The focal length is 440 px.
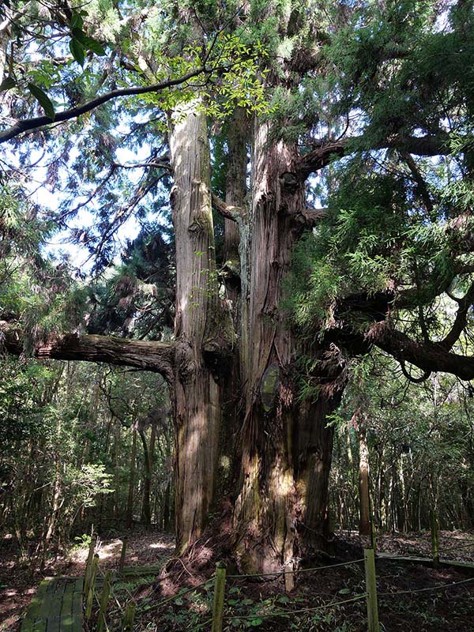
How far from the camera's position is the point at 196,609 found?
173 inches

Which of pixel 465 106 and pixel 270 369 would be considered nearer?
pixel 465 106

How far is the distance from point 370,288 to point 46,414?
837cm

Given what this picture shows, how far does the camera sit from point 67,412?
11344 millimetres

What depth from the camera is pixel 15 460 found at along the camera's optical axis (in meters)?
10.0

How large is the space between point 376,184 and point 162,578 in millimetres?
5148

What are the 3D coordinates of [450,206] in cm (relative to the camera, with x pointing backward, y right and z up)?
(-371, 181, 93)

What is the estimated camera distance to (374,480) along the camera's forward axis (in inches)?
594

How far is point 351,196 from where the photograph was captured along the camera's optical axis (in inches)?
182

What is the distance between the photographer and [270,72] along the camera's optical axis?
653 cm

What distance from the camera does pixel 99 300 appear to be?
9.23m

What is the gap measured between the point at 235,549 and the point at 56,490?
6.66 meters

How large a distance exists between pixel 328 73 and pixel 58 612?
763cm

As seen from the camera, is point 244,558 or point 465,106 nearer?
point 465,106

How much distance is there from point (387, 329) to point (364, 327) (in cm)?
24

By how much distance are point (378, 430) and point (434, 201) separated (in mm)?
8632

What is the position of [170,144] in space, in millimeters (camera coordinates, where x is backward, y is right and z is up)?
(-7832, -1198, 3069)

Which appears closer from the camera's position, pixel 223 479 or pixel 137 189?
pixel 223 479

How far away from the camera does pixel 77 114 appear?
6.07 ft

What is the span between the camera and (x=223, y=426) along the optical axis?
6234 millimetres

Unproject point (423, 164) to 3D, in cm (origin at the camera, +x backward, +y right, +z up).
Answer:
(-462, 197, 160)

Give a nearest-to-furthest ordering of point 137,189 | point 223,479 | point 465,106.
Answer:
point 465,106 < point 223,479 < point 137,189

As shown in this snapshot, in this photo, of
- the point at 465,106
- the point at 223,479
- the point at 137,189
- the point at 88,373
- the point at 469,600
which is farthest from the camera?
the point at 88,373
